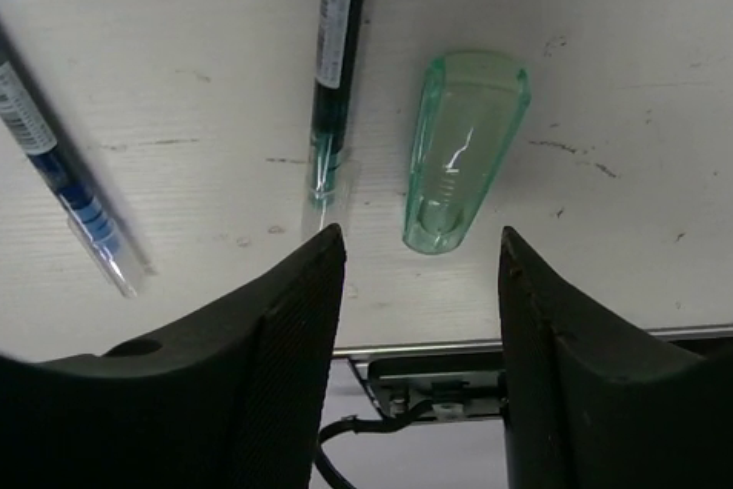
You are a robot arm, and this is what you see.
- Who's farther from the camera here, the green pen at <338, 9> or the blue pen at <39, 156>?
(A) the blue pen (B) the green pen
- A
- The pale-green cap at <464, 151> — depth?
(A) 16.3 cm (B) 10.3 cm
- A
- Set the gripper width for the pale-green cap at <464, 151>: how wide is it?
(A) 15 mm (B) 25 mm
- B
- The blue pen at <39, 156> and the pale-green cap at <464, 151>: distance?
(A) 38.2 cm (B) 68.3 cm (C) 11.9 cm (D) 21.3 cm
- C
